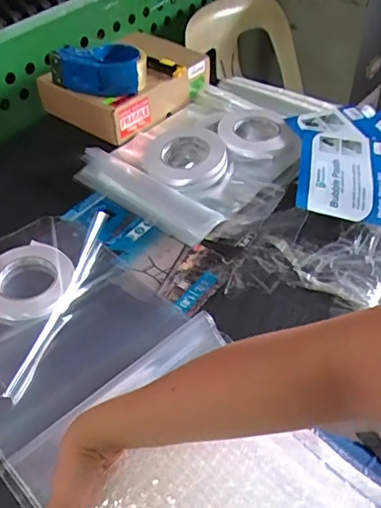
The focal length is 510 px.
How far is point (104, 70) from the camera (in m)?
0.86
